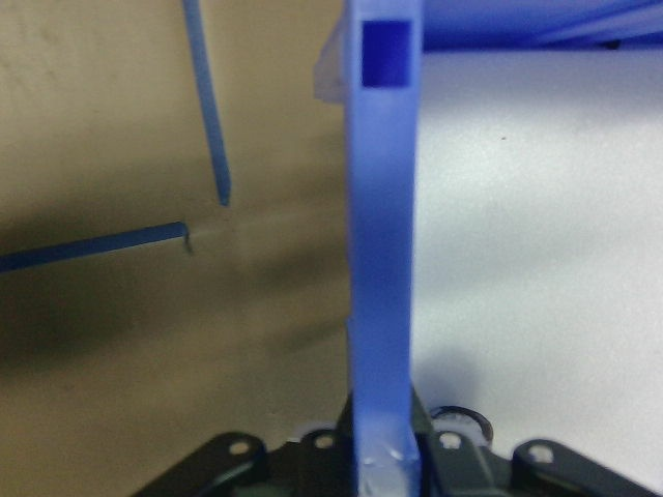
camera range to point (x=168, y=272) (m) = 0.313
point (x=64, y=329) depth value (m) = 0.299
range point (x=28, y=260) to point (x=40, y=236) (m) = 0.016
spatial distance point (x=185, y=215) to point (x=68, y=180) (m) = 0.070
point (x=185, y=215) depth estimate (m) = 0.310
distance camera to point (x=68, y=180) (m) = 0.285
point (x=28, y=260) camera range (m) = 0.286
